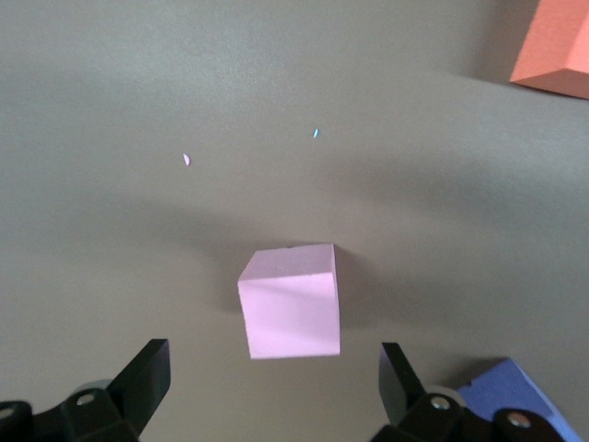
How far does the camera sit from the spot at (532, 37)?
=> around 0.225 metres
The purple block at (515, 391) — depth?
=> around 0.271 metres
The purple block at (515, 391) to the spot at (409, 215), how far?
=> around 0.159 metres
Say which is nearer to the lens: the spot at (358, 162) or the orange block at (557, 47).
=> the orange block at (557, 47)
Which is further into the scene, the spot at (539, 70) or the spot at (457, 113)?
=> the spot at (457, 113)
